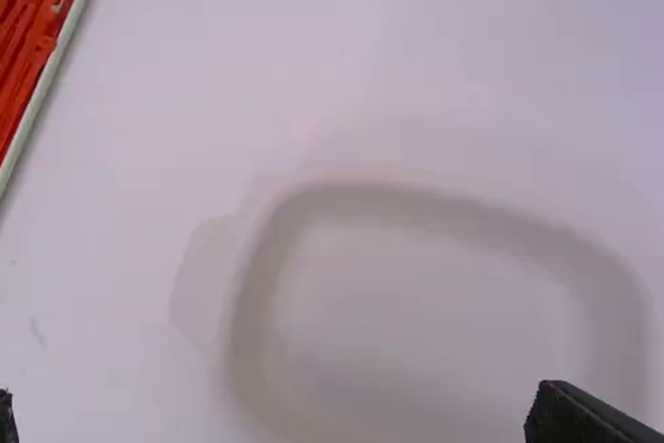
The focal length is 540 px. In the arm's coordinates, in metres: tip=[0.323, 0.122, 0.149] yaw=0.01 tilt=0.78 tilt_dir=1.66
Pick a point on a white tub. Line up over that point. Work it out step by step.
White tub: at (433, 338)
Going straight down, the gripper lands at: (307, 406)
Gap right in the picture ≈ 0.065 m
Gap up in the picture ≈ 0.031 m
Picture right, in the arm's axes = (cos(yaw), sin(yaw)) = (cos(0.01), sin(0.01)) = (1.000, 0.010)
Picture up, in the arm's axes = (-sin(yaw), cos(yaw)) = (-0.010, 1.000)
Move = gap right × picture right + gap up × picture up = 0.065 × (1.000, 0.010) + 0.031 × (-0.010, 1.000) = (0.065, 0.032) m
New position = tip + move = (0.323, 0.122) + (0.065, 0.032) = (0.388, 0.154) m
Distance to move = √(0.065² + 0.032²) = 0.072 m
Lined up to begin with (within 0.02 m)? 0.072 ≥ 0.02, so no
